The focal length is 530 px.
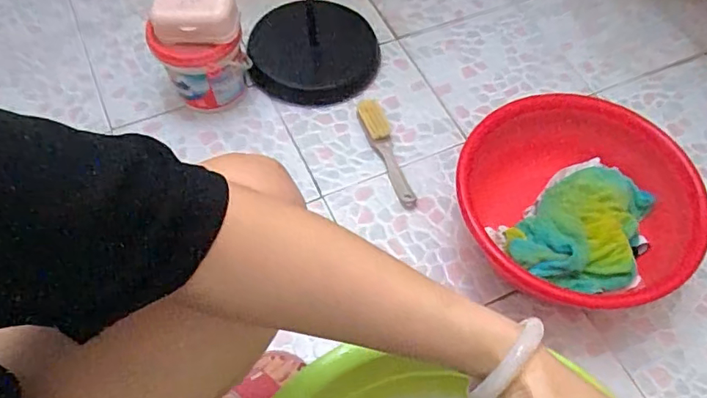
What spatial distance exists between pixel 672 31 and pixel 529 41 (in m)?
0.33

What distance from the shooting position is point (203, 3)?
886 mm

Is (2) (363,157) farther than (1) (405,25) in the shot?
No

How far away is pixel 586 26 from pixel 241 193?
107.8cm

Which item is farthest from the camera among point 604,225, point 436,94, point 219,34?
point 436,94

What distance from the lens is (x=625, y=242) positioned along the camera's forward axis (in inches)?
30.26

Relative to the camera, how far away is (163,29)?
895 mm

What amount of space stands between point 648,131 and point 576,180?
0.14 meters

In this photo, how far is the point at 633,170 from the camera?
861 millimetres

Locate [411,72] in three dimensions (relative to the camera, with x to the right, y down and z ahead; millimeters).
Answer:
(122, -253, 1091)

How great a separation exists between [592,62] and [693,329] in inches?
22.78

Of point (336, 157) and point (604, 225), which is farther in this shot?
point (336, 157)

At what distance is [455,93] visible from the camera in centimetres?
104.7

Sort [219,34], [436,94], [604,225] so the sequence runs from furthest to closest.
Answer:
[436,94] → [219,34] → [604,225]

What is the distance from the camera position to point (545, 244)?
30.82 inches

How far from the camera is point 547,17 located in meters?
1.17

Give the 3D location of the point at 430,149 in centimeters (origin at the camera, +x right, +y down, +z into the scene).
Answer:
(14.7, -9.0, 99.1)

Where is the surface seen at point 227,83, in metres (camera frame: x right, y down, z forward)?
(-0.222, -0.203, 0.983)

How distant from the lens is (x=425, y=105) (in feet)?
3.42

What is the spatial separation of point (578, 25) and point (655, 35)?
6.78 inches

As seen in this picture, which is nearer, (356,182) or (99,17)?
(356,182)

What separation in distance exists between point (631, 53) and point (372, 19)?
1.818 ft

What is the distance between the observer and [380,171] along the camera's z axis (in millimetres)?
962
